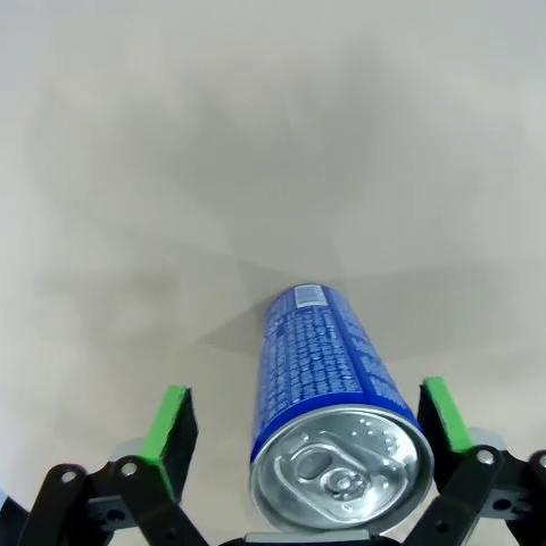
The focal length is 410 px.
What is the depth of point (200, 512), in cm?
25.7
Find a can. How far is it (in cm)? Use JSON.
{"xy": [344, 460], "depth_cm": 10.2}
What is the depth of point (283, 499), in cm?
10.4
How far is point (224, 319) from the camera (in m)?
0.224
